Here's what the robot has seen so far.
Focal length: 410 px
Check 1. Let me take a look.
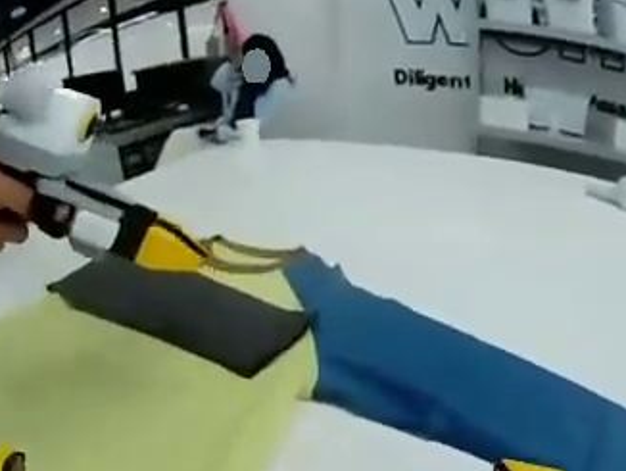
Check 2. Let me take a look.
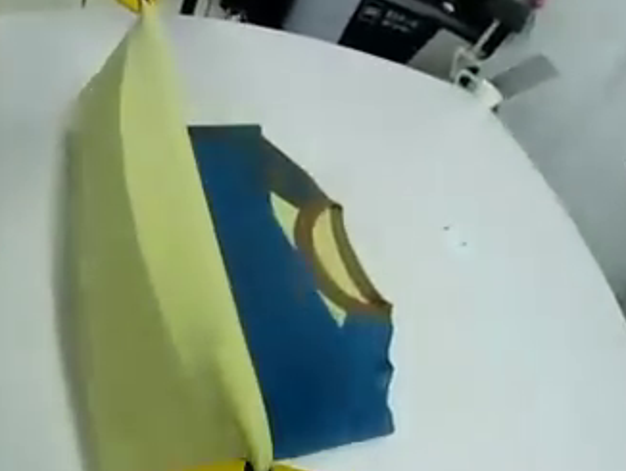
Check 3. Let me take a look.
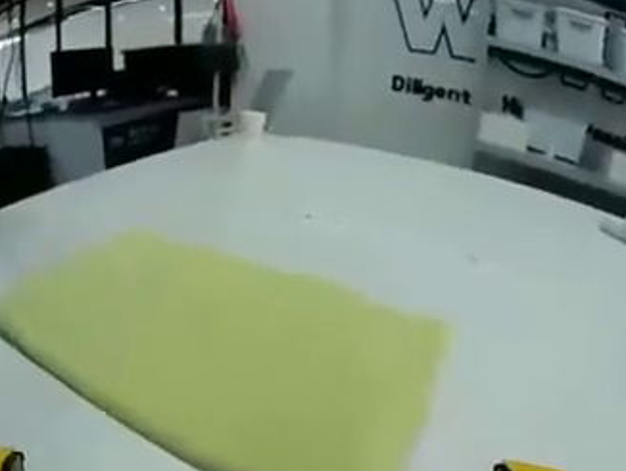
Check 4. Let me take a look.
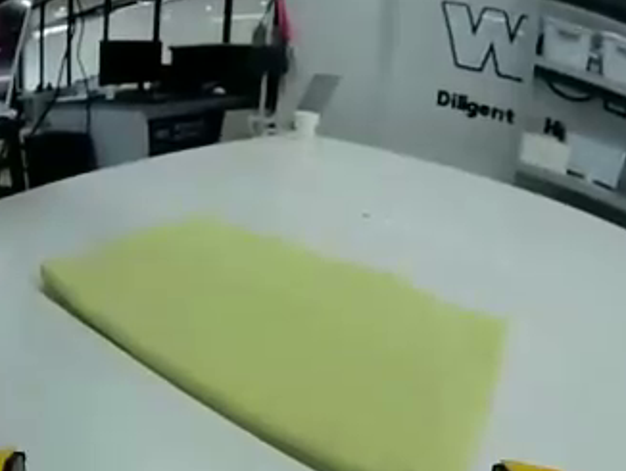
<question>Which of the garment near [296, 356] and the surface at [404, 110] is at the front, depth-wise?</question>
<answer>The garment near [296, 356]</answer>
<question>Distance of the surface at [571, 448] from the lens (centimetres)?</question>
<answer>Roughly 21.2 centimetres</answer>
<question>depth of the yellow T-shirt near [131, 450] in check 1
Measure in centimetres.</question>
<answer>Roughly 21.7 centimetres</answer>
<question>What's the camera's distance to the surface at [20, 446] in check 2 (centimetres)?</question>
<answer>Roughly 17.5 centimetres</answer>
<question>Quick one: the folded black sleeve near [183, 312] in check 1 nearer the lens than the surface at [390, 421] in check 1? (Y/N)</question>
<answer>N</answer>
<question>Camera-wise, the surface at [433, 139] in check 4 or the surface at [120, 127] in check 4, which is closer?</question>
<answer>The surface at [120, 127] in check 4</answer>
